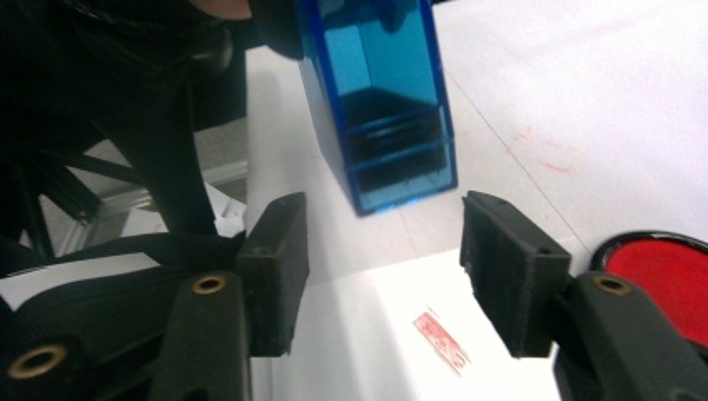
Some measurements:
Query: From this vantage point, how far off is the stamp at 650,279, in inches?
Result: ~7in
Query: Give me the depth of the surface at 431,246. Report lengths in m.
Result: ~0.22m
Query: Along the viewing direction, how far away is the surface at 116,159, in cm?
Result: ~133cm
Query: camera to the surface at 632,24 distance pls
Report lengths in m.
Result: ~0.35m
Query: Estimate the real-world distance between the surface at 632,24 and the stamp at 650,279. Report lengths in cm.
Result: ~30cm
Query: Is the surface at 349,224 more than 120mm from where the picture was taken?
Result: yes
